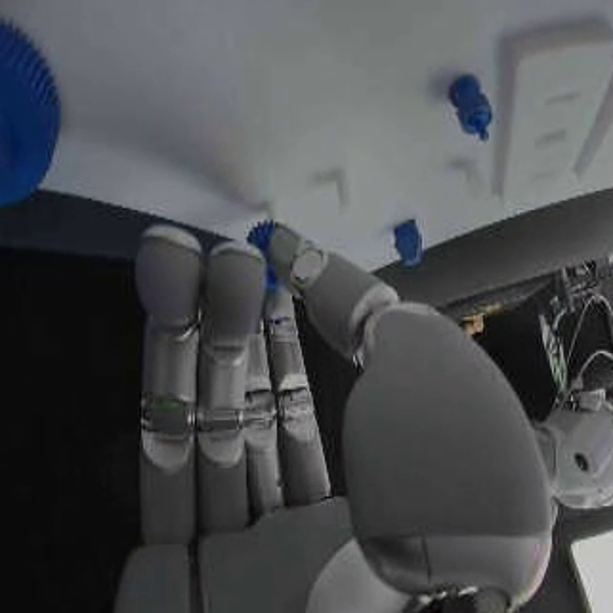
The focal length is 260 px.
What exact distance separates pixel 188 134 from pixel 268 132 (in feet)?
0.102

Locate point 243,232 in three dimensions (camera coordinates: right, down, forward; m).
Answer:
(-0.040, -0.038, 0.159)

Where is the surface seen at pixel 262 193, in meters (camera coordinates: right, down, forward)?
(-0.023, -0.047, 0.130)

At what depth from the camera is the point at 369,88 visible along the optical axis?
83 mm

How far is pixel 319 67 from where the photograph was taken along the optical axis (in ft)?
0.244

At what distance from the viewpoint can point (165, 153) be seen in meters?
0.091

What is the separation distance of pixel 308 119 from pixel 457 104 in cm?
5.9

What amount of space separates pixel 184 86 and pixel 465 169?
0.144 meters

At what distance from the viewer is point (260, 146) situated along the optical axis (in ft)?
0.334

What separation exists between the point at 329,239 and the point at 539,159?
0.486ft

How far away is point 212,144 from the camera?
95 millimetres

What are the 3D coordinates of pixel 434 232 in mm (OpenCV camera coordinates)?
(108, -54, 203)

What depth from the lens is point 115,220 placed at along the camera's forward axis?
0.118 m

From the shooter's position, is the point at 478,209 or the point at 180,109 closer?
the point at 180,109

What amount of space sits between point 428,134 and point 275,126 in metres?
0.070

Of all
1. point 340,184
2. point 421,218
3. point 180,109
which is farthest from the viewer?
point 421,218

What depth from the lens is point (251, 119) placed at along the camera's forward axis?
8.9 centimetres

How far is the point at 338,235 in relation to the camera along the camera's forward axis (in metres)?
0.188

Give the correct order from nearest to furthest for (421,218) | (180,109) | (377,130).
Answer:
(180,109) → (377,130) → (421,218)

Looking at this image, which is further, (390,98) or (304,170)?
(304,170)

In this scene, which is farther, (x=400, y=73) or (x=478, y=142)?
(x=478, y=142)

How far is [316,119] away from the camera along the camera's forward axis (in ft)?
0.309

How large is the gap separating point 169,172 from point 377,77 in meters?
0.088
